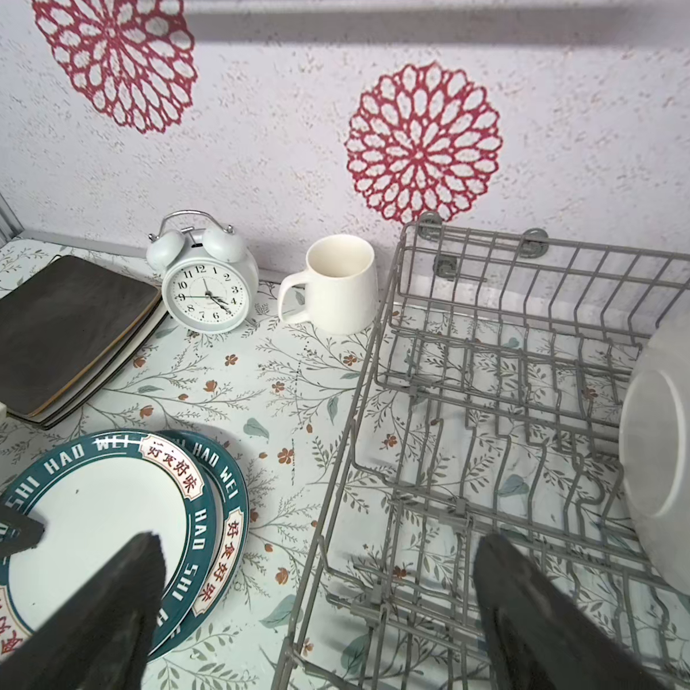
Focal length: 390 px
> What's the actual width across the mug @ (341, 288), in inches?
Roughly 4.0 in.
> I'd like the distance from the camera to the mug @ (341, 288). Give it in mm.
That's 435 mm.
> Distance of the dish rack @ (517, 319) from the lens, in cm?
The camera is 49.2 cm from the dish rack @ (517, 319).
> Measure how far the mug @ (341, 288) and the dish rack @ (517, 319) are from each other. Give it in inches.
They're about 9.3 in apart.
